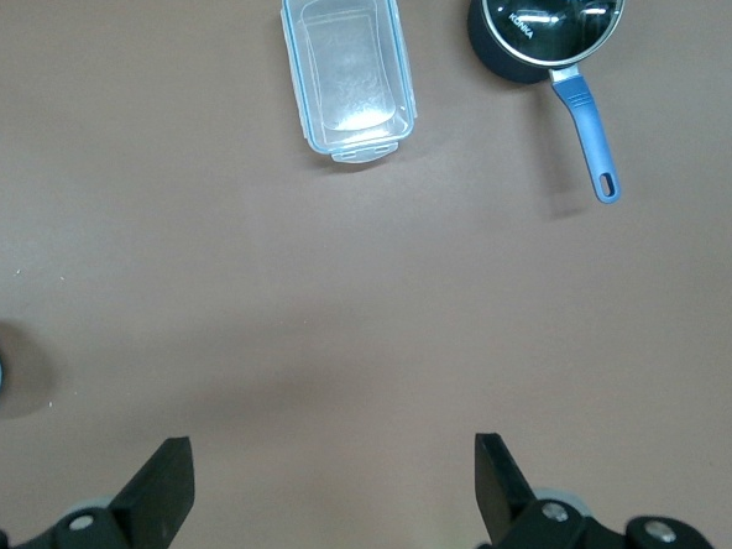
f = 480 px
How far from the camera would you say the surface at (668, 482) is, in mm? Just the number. 695
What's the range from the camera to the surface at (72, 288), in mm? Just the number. 647
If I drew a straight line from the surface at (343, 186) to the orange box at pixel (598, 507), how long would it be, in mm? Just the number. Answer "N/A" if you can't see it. N/A
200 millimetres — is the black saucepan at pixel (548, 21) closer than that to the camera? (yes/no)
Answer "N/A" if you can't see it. No
